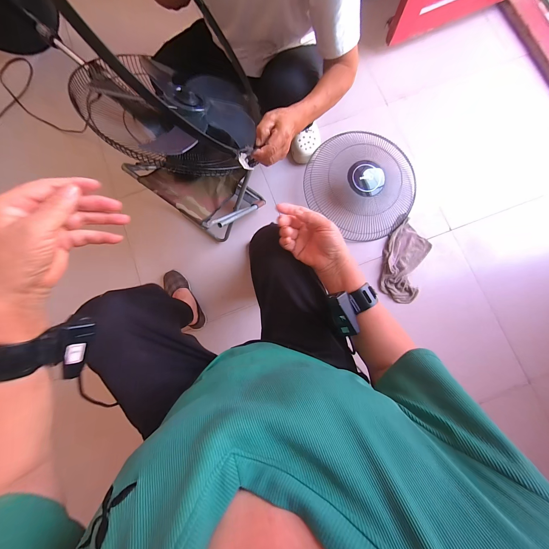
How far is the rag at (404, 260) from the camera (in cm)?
86.6
